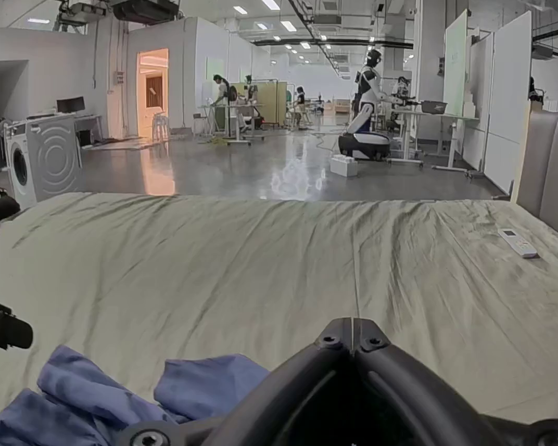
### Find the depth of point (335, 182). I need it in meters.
2.97 m

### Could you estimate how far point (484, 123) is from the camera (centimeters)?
268 cm

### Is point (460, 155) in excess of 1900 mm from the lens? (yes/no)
yes

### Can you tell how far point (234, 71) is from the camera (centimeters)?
695 cm

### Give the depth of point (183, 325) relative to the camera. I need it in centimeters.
45 cm

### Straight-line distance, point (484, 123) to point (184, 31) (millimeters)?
6818 mm

